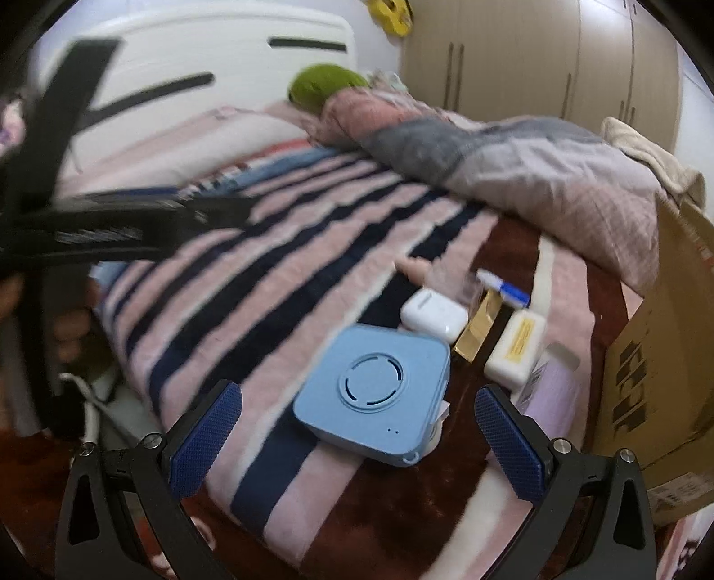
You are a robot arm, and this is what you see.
Question: Can you see the yellow label? Yes or no?
Answer: Yes.

Question: Checking: how far is the surface at column 275, row 112 from my camera right now, in millimeters? Number only.
Answer: 667

Question: Going by depth from the camera, is the surface at column 140, row 164 the nearer one relative to the white earbud case? Yes or no?
Answer: No.

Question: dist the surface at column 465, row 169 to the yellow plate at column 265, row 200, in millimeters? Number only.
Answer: No yellow plate in this image.

